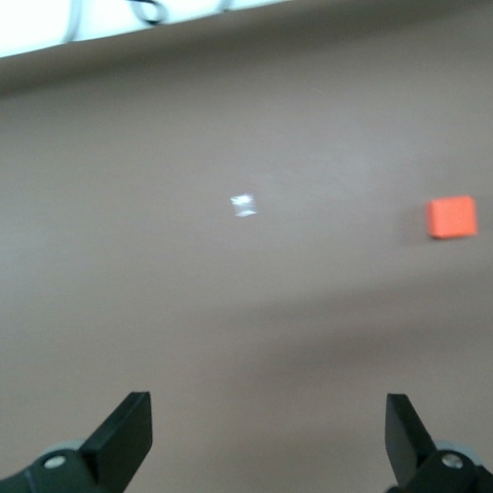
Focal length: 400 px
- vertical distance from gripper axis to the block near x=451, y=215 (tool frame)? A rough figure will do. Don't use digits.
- eight centimetres up
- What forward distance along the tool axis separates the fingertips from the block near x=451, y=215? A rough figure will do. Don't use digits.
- thirty-seven centimetres
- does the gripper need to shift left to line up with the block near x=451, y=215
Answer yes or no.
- no
